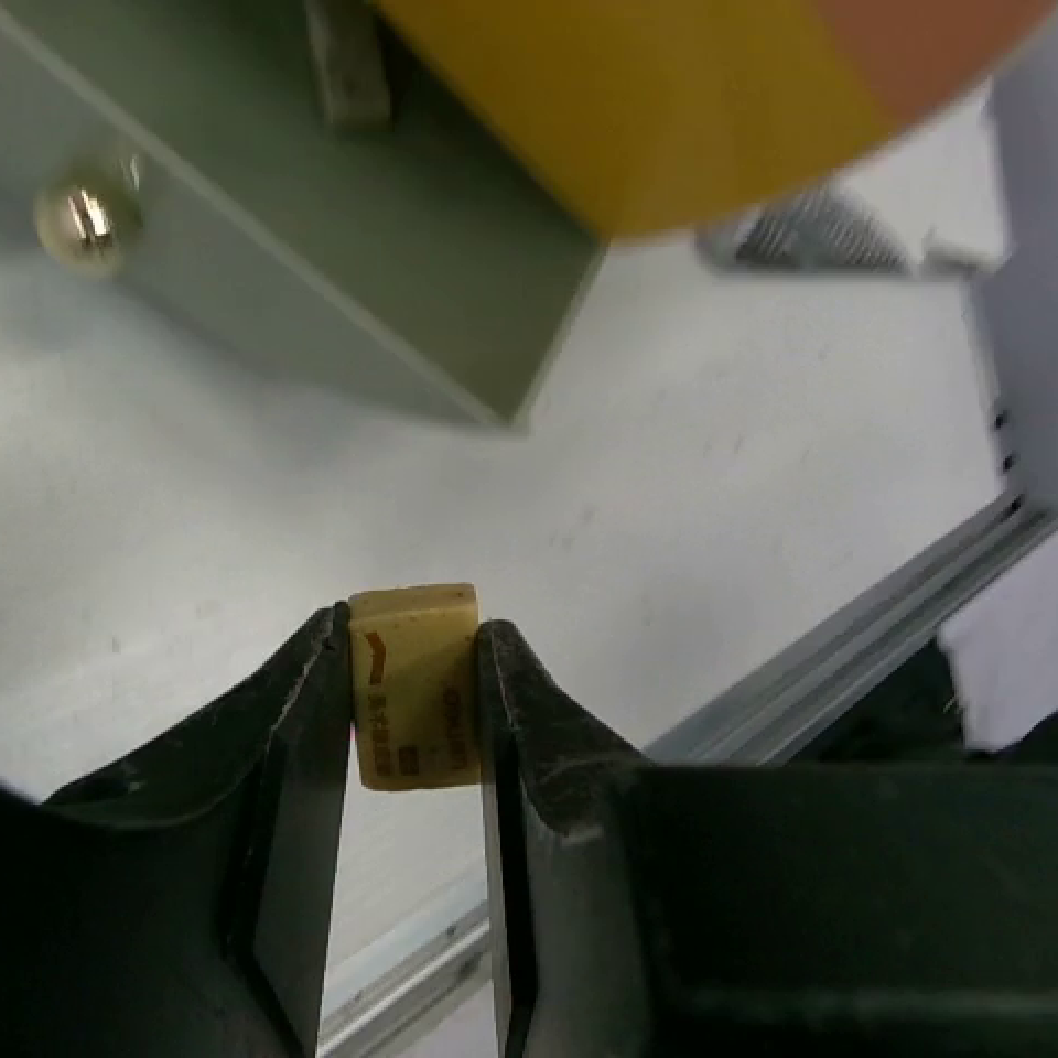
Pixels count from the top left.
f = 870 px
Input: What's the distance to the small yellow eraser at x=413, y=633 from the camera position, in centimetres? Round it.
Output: 13 centimetres
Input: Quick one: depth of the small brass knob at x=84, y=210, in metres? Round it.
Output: 0.19 metres
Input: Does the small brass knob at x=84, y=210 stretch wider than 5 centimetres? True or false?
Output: false
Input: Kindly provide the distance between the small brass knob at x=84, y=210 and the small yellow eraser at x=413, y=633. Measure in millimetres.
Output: 133 millimetres
